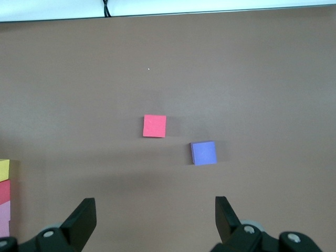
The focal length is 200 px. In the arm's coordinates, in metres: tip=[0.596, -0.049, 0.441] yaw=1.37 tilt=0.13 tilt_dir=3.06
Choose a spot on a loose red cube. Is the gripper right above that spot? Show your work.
Loose red cube: pixel (153, 126)
Going straight down, the gripper lands at: (166, 148)
Gap right in the picture ≈ -0.033 m
Gap up in the picture ≈ 0.066 m
Picture right, in the arm's axes = (cos(yaw), sin(yaw)) = (cos(1.37), sin(1.37)) = (0.199, 0.980)
Picture up, in the arm's axes = (-sin(yaw), cos(yaw)) = (-0.980, 0.199)
Move = gap right × picture right + gap up × picture up = -0.033 × (0.199, 0.980) + 0.066 × (-0.980, 0.199) = (-0.071, -0.019) m
New position = tip + move = (0.596, -0.049) + (-0.071, -0.019) = (0.525, -0.068) m
Distance to move = √((-0.071)² + (-0.019)²) = 0.073 m
Lined up (within 0.02 m)? 0.073 ≥ 0.02, so no
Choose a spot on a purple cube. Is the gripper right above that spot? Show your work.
Purple cube: pixel (203, 152)
Going straight down, the gripper lands at: (166, 148)
Gap right in the picture ≈ 0.100 m
Gap up in the picture ≈ -0.005 m
Picture right, in the arm's axes = (cos(yaw), sin(yaw)) = (cos(1.37), sin(1.37)) = (0.199, 0.980)
Picture up, in the arm's axes = (-sin(yaw), cos(yaw)) = (-0.980, 0.199)
Move = gap right × picture right + gap up × picture up = 0.100 × (0.199, 0.980) + (-0.005) × (-0.980, 0.199) = (0.025, 0.097) m
New position = tip + move = (0.596, -0.049) + (0.025, 0.097) = (0.621, 0.048) m
Distance to move = √(0.025² + 0.097²) = 0.100 m
Lined up (within 0.02 m)? 0.100 ≥ 0.02, so no
